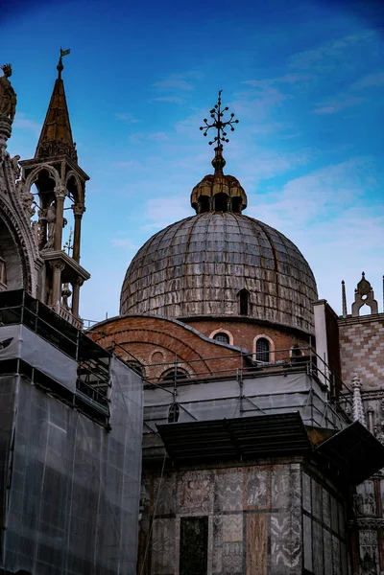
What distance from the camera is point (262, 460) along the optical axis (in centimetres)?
2711

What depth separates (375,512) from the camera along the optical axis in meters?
30.7

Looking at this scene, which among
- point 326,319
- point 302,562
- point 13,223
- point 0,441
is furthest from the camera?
point 326,319

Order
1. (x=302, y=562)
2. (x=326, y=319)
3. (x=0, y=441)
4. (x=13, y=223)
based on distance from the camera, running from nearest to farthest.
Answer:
(x=0, y=441) < (x=302, y=562) < (x=13, y=223) < (x=326, y=319)

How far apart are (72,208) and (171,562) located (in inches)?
507

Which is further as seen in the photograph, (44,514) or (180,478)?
(180,478)

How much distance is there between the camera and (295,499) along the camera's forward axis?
26250mm

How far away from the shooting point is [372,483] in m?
31.2

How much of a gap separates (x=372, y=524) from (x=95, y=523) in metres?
9.68

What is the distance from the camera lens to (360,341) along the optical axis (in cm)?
3753

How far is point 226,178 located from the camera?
49.8m

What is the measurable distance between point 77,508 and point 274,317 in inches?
825

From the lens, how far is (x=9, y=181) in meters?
30.1

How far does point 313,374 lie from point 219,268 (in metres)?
14.6

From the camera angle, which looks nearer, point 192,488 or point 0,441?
point 0,441

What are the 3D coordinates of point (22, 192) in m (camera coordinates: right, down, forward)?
(-4.84, -2.73, 30.72)

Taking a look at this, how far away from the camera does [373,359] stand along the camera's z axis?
121ft

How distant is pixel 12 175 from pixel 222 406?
873cm

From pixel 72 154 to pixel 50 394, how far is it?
45.2ft

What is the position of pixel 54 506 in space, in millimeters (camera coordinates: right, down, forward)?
(-2850, 4538, 22250)

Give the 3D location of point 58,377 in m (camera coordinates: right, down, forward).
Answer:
(-2.92, 1.96, 23.44)

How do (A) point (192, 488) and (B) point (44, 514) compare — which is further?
(A) point (192, 488)

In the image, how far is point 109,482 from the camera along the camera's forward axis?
25000mm
